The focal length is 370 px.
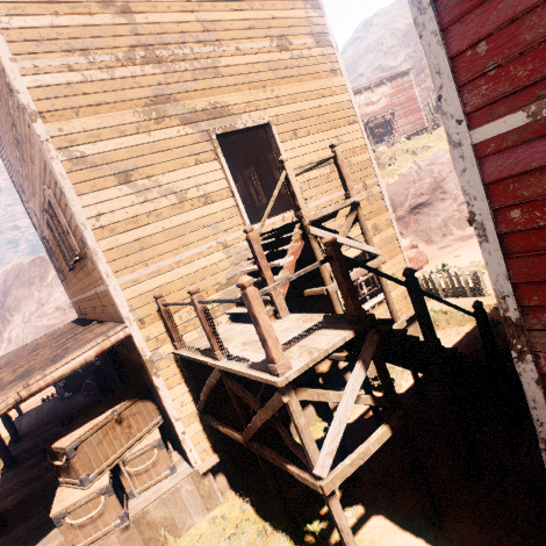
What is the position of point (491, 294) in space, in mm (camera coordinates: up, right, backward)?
(-731, 7399, -12571)

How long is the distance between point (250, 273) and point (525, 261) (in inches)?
217

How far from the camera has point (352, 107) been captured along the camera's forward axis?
1068 cm

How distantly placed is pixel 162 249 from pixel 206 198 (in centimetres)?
151

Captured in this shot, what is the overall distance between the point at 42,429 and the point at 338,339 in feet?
46.4

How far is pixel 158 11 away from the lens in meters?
7.85

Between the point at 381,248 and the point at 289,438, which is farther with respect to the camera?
the point at 381,248

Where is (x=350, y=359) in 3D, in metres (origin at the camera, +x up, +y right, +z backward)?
(-1.71, 1.52, -7.28)

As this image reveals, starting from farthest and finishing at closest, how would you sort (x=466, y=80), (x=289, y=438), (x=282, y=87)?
(x=282, y=87)
(x=289, y=438)
(x=466, y=80)

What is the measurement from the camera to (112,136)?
7.12 meters

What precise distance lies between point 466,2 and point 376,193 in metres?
8.41

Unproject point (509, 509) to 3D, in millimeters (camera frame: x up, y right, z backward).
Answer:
(-3369, 3368, -5214)

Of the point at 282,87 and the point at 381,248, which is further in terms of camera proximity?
the point at 381,248

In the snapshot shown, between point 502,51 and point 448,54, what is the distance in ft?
1.26

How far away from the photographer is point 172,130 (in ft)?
25.5

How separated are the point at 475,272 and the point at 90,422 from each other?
1205cm

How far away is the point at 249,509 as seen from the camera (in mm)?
6997

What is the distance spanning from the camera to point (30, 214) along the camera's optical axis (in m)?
14.0

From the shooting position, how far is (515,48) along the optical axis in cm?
256

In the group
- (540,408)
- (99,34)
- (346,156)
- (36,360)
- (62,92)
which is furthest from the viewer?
(346,156)

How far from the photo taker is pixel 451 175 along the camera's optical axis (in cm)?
2434

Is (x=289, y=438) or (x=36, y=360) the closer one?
(x=289, y=438)

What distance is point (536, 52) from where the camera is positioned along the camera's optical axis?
2489 mm
